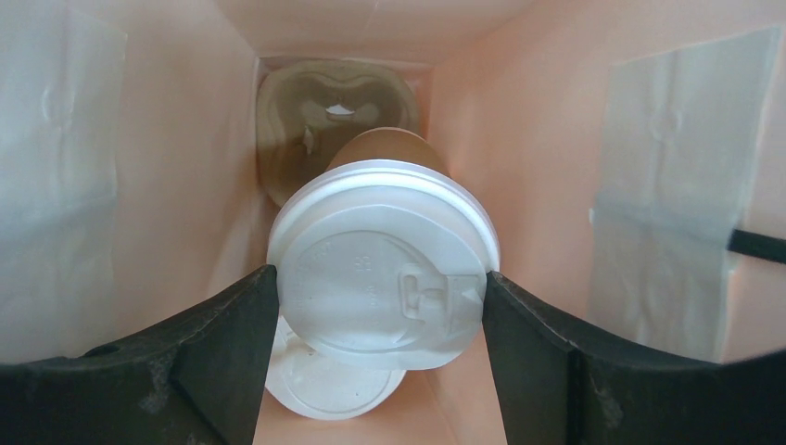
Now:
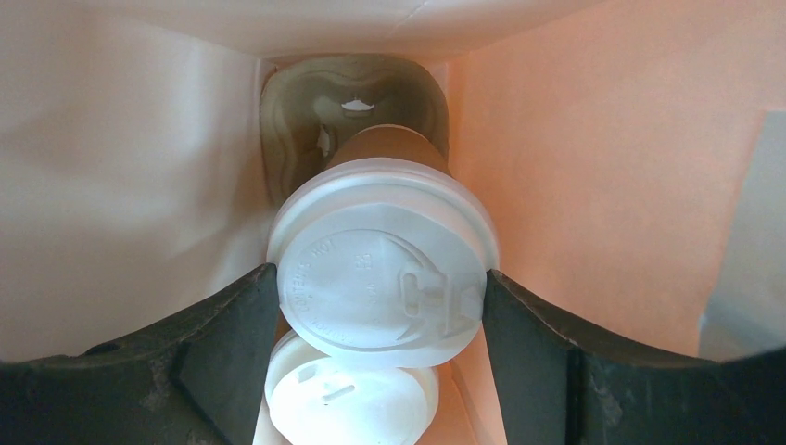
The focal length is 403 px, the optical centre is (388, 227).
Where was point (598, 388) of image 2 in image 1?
on the gripper
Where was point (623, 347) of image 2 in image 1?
on the gripper
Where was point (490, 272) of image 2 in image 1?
on the gripper
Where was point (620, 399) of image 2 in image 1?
on the gripper
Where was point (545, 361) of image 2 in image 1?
on the gripper
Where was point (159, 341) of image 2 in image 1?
on the gripper
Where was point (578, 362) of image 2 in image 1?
on the gripper
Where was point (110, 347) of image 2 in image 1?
on the gripper
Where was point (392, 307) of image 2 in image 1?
moved
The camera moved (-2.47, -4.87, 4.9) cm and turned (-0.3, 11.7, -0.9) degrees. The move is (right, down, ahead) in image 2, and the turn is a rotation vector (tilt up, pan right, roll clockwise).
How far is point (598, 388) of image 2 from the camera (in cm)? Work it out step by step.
Same point in image 1: it moves with the camera, so can't triangulate
Depth by eye ≈ 6.6 cm
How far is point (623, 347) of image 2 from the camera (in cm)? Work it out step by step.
Same point in image 1: it moves with the camera, so can't triangulate
Depth by eye ≈ 7.5 cm
